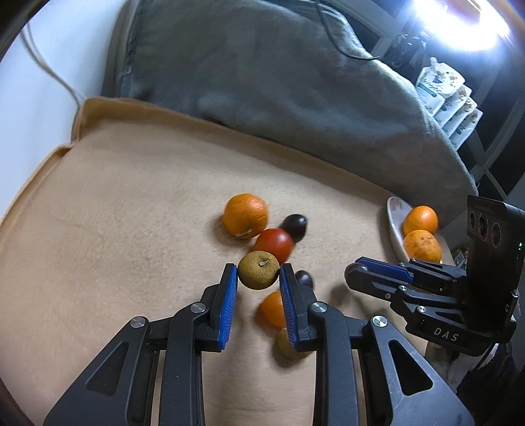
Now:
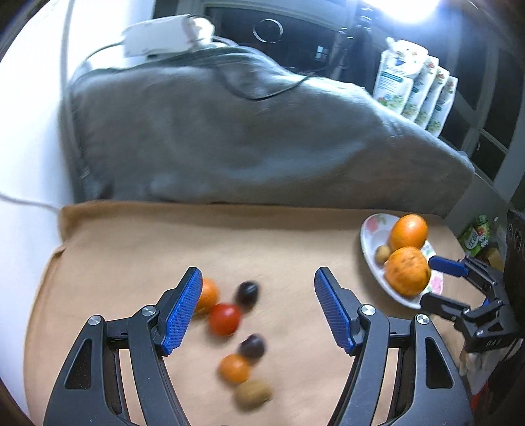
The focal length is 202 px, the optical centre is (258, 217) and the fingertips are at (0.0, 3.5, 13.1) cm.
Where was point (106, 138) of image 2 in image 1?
[169, 40]
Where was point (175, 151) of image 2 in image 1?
[243, 72]
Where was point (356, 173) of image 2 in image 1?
[393, 151]
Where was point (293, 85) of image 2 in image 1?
[367, 57]
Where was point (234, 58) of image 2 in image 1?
[328, 16]
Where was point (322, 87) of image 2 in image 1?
[386, 70]
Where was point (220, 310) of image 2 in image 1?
[272, 235]
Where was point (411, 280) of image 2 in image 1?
[428, 256]
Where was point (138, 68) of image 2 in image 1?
out of view
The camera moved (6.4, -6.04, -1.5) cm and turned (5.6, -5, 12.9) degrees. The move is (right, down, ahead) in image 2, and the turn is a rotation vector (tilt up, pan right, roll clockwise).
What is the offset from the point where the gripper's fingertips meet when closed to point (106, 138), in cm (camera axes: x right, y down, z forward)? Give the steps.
Same point in image 1: (169, 40)
Lens distortion: large, but it mostly cancels out here
Without the rotation = (169, 40) rotated by (-5.6, 5, -12.9) degrees = (164, 97)
Shift in x = 164 - 106 = 58 px
Pixels from centre = 164 - 258 = -94 px
Depth = (focal length * move right - pixels from centre * move ahead) / shift = (202 * 6.4 - (-94) * (-1.5)) / 58 = (1292.8 - 141) / 58 = 1151.8 / 58 = 19.9 cm
Right of the camera ≈ -20.4 cm
Down from the camera ≈ -10.8 cm
From the fingertips = (right, down, depth) - fingertips = (-20.4, -10.8, 19.9) - (0.0, 3.5, 13.1) = (-20.4, -14.3, 6.8) cm
Between the fingers? no
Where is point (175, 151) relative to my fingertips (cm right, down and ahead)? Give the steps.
Same point in image 1: (243, 72)
Lens distortion: large, but it mostly cancels out here
Without the rotation = (243, 72) rotated by (-5.6, 5, -12.9) degrees = (233, 105)
Shift in x = 233 - 175 = 58 px
Pixels from centre = 233 - 258 = -25 px
Depth = (focal length * move right - pixels from centre * move ahead) / shift = (202 * 6.4 - (-25) * (-1.5)) / 58 = (1292.8 - 37.5) / 58 = 1255.3 / 58 = 21.6 cm
Right of the camera ≈ -9.8 cm
Down from the camera ≈ -7.8 cm
From the fingertips = (right, down, depth) - fingertips = (-9.8, -7.8, 21.6) - (0.0, 3.5, 13.1) = (-9.8, -11.3, 8.5) cm
Between the fingers? no
